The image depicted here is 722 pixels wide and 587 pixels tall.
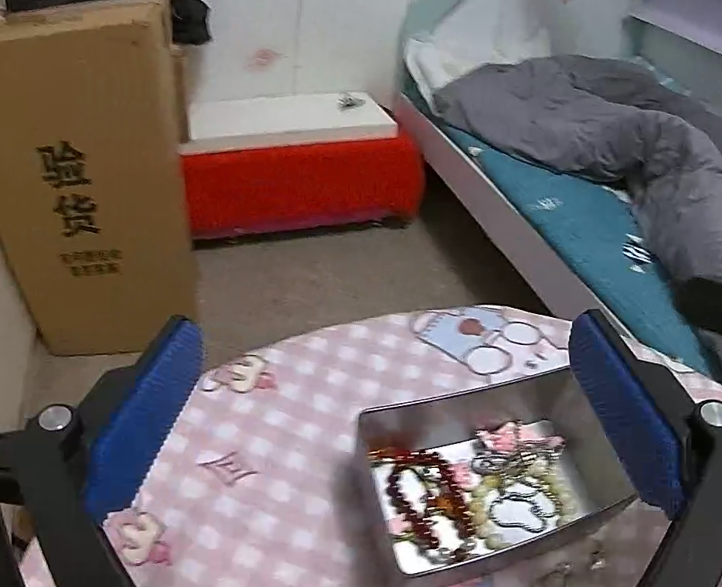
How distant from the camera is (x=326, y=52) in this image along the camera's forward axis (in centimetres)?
146.0

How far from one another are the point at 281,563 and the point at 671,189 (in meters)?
1.037

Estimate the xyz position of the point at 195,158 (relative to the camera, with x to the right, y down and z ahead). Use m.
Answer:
(-0.458, -0.350, 1.215)

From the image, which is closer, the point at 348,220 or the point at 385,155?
the point at 385,155

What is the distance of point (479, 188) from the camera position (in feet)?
3.974

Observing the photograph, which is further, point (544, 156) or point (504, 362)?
point (544, 156)

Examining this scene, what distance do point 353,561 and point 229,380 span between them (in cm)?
15.0

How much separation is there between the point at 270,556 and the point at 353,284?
1215mm

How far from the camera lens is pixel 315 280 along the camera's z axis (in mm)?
1439

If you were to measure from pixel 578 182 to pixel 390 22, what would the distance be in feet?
2.826

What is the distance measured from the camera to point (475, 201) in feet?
4.127

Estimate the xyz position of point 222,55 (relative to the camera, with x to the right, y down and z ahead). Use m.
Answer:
(-0.464, -0.748, 1.362)

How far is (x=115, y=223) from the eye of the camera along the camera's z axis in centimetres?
91.5

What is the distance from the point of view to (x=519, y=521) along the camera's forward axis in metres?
0.257

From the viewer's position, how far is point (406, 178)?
1.488 m

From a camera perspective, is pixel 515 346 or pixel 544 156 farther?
pixel 544 156

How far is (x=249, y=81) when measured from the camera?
1452mm
